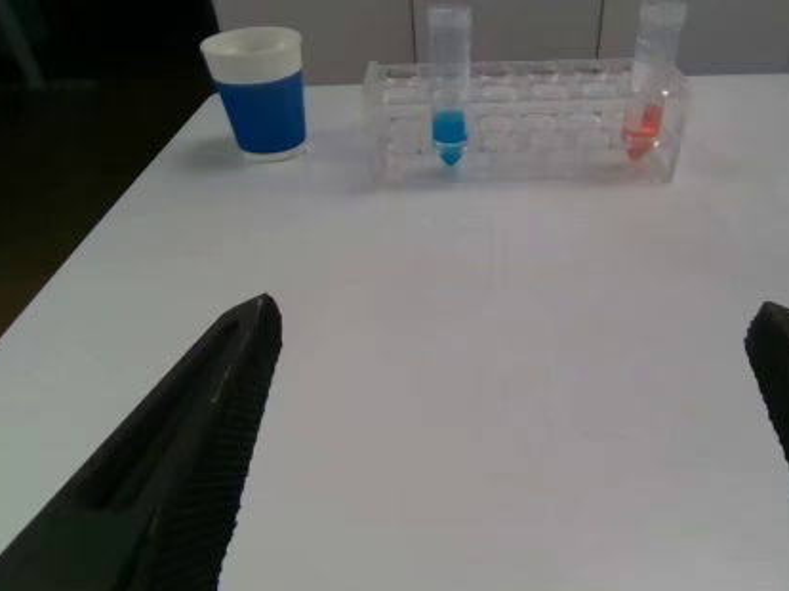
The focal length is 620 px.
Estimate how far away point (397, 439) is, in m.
0.292
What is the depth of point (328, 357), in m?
0.337
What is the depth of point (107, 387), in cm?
32.4
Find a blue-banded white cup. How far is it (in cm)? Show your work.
Position in the image: (252, 56)
Endpoints: (222, 96), (302, 91)
Apparent size = √((302 - 222)² + (96 - 91)²) = 80 px
Real size ≈ 6.3 cm
Depth = focal length · real size / apparent size = 620 · 6.3 / 80 = 48.8 cm
